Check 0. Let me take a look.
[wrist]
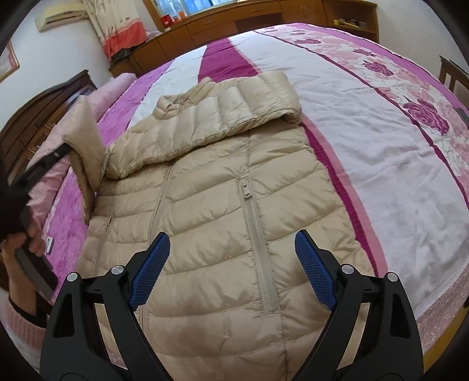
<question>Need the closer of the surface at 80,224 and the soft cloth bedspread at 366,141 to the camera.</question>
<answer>the soft cloth bedspread at 366,141</answer>
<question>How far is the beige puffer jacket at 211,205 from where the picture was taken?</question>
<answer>about 19.7 cm</answer>
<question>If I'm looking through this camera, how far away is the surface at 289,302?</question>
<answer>about 11.5 cm</answer>
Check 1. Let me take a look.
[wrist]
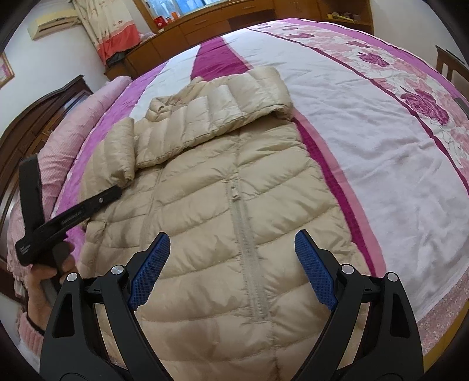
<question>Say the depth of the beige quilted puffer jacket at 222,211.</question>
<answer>about 17.8 cm</answer>
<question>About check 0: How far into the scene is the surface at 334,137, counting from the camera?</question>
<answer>about 21.8 cm</answer>
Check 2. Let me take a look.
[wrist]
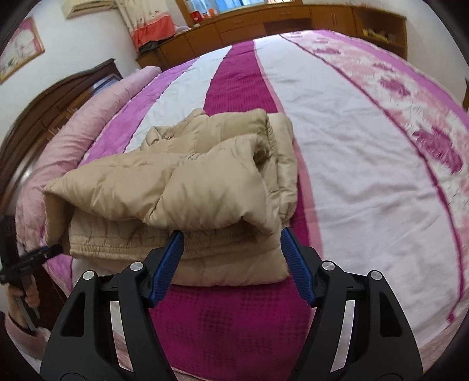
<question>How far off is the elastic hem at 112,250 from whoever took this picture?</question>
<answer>about 14.9 cm</answer>
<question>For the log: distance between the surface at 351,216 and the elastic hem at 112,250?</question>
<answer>about 25.9 cm</answer>
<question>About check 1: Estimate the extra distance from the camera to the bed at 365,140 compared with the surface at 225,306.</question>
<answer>about 5.7 cm</answer>
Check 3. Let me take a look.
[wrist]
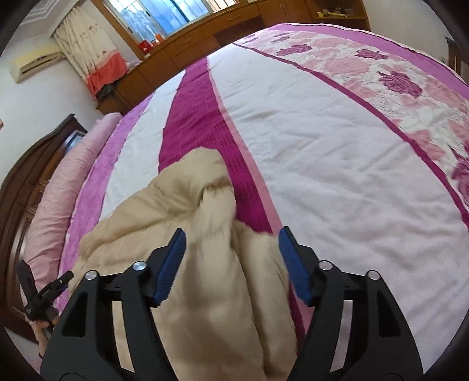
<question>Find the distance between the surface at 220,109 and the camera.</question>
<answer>about 37.0 cm</answer>
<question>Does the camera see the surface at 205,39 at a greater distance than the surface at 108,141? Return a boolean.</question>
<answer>true</answer>
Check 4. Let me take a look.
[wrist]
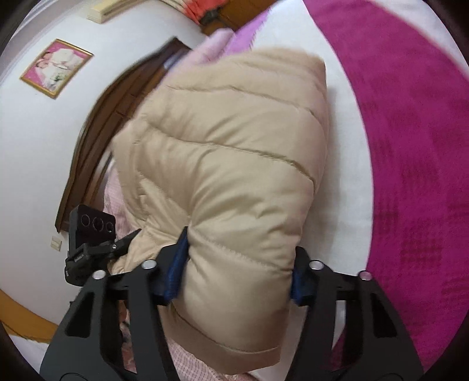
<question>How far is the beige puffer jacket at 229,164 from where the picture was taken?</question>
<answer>about 9.5 cm</answer>
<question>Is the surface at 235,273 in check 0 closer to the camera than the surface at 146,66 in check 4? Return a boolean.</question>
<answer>true</answer>
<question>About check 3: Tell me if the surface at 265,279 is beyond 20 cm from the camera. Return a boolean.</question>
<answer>false</answer>
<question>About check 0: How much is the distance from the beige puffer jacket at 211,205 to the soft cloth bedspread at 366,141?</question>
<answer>about 23.2 cm</answer>
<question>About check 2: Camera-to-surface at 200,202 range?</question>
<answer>about 11.1 cm</answer>
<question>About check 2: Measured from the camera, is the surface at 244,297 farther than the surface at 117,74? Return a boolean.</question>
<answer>false</answer>
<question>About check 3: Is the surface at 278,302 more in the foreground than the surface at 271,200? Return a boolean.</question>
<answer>true</answer>
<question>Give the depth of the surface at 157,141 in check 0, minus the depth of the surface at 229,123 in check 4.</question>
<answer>20.7 cm</answer>
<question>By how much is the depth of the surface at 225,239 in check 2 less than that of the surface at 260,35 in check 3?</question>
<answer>65.4 cm</answer>
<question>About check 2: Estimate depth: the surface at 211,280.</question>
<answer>about 15.5 cm</answer>
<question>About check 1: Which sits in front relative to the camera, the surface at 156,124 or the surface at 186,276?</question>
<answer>the surface at 186,276</answer>
